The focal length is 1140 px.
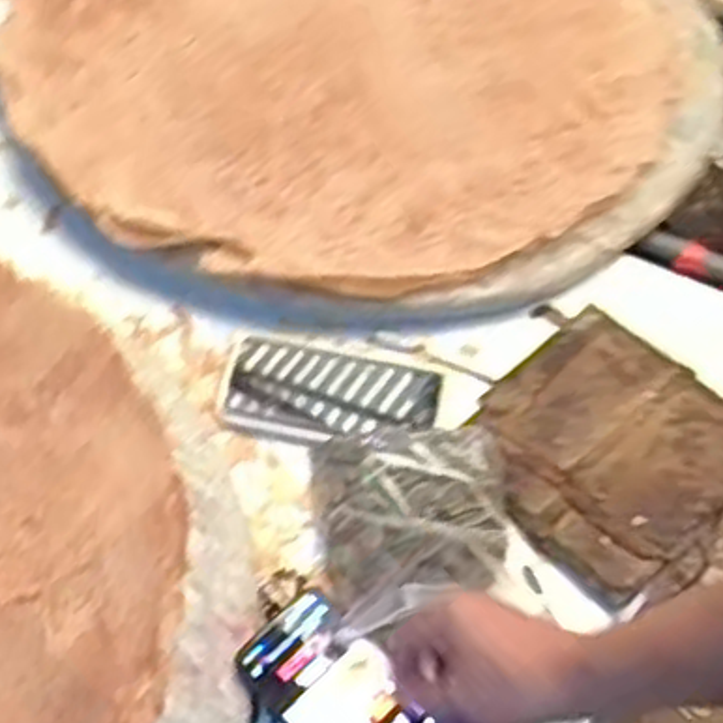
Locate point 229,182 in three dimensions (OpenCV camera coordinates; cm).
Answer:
(-10.9, -14.7, 92.7)

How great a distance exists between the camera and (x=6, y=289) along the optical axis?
2.897ft

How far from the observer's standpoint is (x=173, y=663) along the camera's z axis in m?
0.72

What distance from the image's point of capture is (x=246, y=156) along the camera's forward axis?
94.2cm

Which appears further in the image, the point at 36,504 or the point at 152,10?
the point at 152,10

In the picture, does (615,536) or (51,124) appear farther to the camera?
(51,124)

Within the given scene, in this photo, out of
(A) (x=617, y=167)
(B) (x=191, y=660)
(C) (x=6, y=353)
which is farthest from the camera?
(A) (x=617, y=167)

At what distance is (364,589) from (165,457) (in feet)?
0.55

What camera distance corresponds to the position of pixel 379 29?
1052 millimetres

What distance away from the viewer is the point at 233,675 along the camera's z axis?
720 mm

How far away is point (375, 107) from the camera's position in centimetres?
99.0

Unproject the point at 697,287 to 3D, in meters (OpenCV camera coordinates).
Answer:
(0.265, -0.059, 0.915)

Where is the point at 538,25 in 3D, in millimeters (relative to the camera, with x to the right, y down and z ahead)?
(162, -308, 1045)

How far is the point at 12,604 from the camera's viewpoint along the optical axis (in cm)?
73.6

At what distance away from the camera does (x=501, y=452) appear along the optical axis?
0.82 m

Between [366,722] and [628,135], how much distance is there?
543mm

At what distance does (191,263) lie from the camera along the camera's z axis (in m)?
0.88

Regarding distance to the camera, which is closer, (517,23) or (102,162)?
(102,162)

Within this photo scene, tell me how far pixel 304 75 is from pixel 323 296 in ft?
0.83

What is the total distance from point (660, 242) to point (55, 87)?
534mm

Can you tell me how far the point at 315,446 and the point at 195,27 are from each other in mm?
440

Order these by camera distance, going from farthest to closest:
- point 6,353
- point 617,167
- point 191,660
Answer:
point 617,167 > point 6,353 > point 191,660

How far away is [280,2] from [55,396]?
441 millimetres
